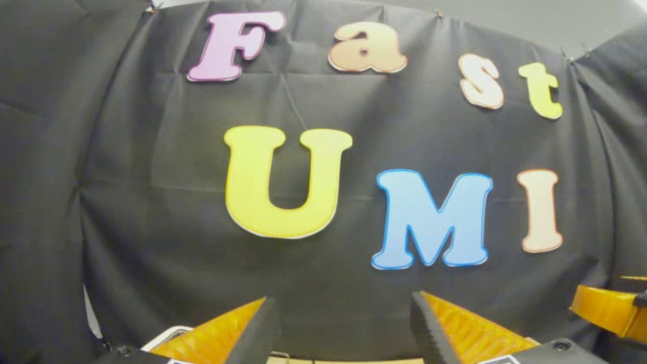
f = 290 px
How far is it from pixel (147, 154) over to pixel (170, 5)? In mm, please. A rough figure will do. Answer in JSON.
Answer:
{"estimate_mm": 1413}
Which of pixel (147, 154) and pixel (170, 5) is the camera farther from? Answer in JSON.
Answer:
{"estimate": "pixel (170, 5)"}
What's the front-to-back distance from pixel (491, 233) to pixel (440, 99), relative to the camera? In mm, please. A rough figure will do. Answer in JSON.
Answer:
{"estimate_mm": 144}
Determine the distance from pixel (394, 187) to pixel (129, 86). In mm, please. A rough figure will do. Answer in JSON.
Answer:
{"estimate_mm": 1033}
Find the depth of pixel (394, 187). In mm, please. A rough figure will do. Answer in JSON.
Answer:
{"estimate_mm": 778}
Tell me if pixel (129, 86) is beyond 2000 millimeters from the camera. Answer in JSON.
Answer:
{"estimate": false}
